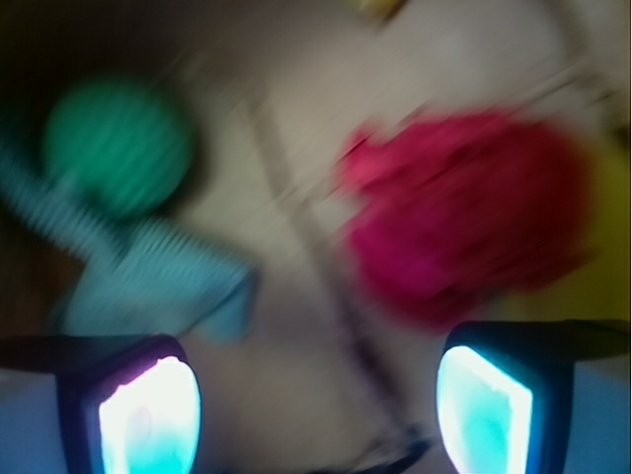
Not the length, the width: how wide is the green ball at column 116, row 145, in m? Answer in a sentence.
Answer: Width-wise, the green ball at column 116, row 145 comes in at 0.043 m.
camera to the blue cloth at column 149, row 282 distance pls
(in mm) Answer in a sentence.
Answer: Relative to the camera, the blue cloth at column 149, row 282 sits at a depth of 103 mm.
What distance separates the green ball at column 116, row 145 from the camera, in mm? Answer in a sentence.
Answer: In this image, the depth of the green ball at column 116, row 145 is roughly 92 mm.
